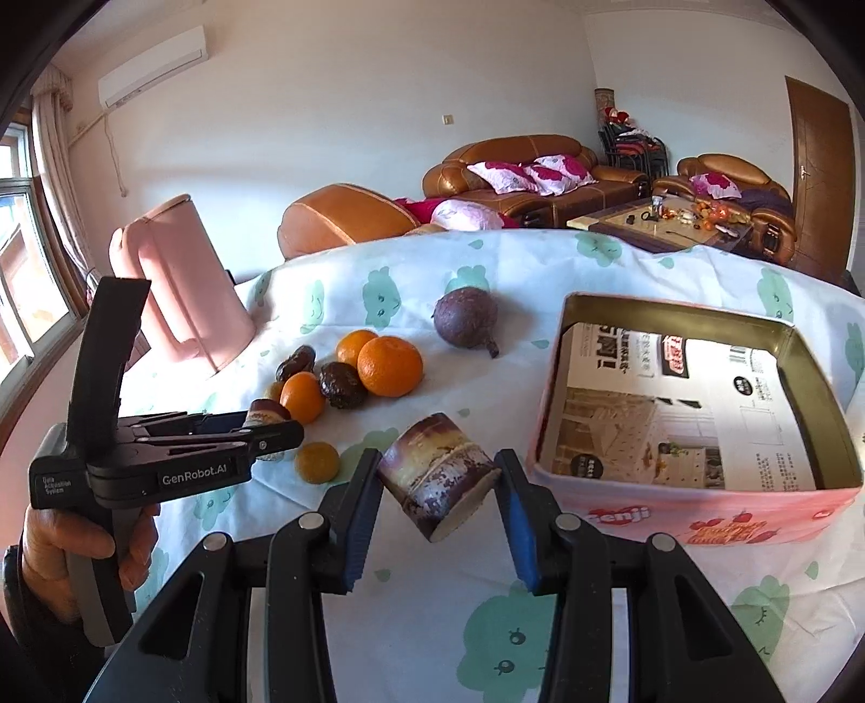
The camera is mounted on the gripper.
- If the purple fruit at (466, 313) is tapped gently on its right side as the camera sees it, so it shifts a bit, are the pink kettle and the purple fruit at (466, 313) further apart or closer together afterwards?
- closer together
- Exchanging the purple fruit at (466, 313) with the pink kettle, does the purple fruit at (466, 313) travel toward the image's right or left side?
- left
